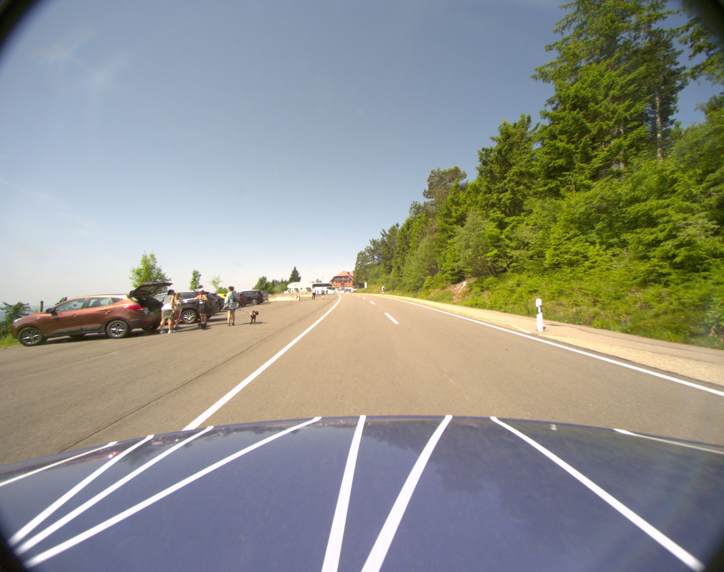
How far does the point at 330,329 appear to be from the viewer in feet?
32.4

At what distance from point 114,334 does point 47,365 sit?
2.84 metres

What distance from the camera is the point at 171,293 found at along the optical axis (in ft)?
33.3

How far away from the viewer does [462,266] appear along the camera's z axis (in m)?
21.5

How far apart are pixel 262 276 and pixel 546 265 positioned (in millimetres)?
50574

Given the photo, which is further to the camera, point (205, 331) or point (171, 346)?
point (205, 331)

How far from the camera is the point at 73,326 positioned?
29.2ft

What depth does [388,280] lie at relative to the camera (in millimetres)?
59424

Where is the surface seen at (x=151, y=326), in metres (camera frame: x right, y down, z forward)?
(-8.12, 1.45, 9.75)

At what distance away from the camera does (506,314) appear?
1391cm

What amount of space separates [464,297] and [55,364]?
2175cm

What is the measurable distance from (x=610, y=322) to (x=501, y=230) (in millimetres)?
13628

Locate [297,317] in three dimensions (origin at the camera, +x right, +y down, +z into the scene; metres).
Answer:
(-3.71, 1.62, 14.40)

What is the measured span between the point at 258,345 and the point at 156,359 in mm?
2454

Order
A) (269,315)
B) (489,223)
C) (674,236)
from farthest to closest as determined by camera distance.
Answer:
(489,223), (269,315), (674,236)

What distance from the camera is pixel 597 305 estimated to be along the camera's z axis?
32.1 feet

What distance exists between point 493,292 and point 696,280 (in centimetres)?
975

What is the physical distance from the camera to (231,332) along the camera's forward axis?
1021 cm

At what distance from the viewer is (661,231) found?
8.94 m

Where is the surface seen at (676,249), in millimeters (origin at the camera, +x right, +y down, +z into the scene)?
(10260, -1278, 8321)

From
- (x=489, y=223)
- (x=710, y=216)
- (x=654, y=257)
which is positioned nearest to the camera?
(x=710, y=216)

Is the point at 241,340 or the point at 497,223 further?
the point at 497,223

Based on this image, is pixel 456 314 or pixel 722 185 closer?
pixel 722 185
